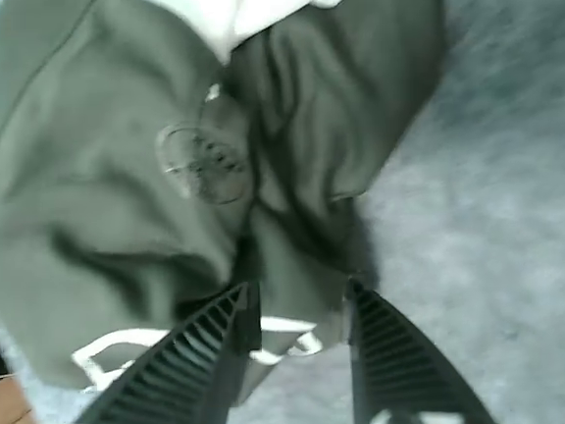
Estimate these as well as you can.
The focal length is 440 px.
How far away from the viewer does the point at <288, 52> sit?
17.0 centimeters.

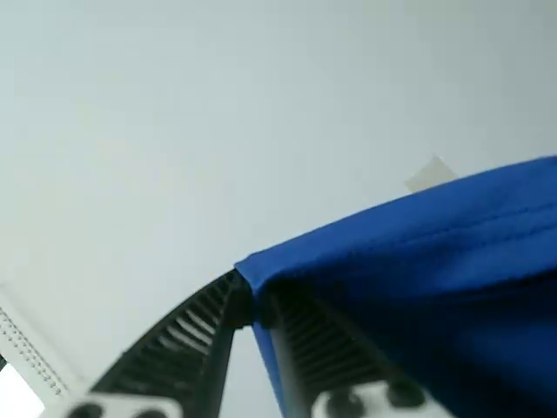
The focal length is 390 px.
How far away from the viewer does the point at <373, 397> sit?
7.4 centimeters.

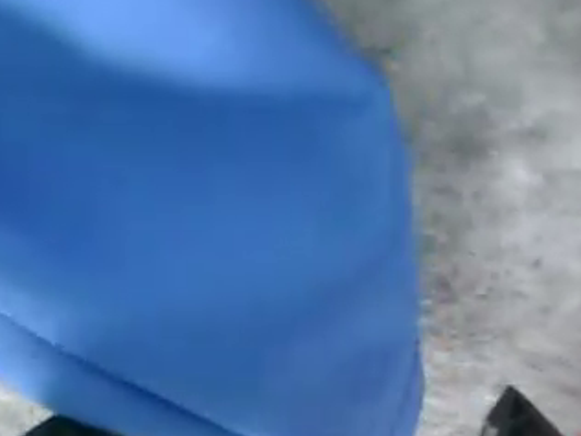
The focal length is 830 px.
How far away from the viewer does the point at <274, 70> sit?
11.3 centimeters.

